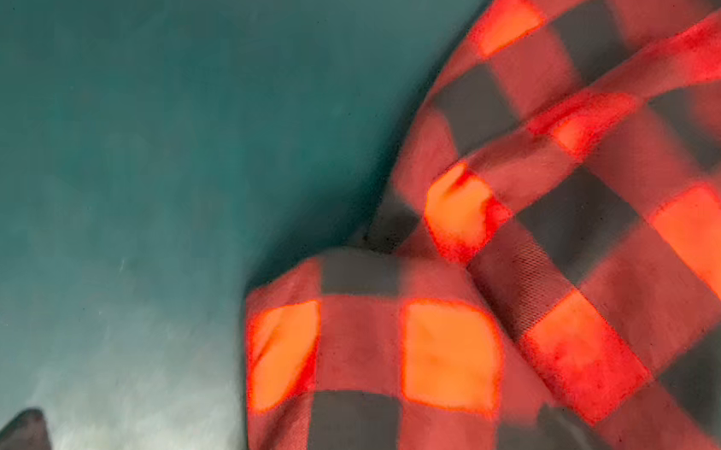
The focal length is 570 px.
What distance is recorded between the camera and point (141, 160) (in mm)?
242

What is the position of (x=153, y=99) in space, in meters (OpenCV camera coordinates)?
(-0.093, -0.053, 0.243)

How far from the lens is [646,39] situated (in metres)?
0.319

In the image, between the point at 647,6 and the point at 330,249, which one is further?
the point at 647,6

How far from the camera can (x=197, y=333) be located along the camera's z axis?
0.257m

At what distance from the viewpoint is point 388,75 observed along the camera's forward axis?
0.945ft

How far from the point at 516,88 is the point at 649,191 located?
0.075 m

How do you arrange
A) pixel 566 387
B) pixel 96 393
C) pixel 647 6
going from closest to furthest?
pixel 96 393 < pixel 566 387 < pixel 647 6

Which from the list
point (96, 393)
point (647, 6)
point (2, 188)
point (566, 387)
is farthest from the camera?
point (647, 6)

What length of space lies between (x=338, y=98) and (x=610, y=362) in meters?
0.160

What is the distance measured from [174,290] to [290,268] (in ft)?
0.175

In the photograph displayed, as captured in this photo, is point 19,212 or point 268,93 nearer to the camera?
point 19,212

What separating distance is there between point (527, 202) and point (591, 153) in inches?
1.48

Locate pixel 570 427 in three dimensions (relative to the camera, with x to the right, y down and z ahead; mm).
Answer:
(32, 29, 101)

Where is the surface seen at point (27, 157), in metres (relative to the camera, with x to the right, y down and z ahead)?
(-0.140, -0.026, 0.224)

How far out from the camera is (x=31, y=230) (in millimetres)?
227

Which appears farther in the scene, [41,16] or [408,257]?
[408,257]

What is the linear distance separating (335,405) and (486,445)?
61 millimetres

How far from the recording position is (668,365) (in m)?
0.265

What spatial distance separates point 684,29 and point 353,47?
0.184 m

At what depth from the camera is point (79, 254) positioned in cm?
23.5

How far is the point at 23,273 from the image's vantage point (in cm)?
22.7

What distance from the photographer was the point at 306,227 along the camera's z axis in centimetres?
27.5
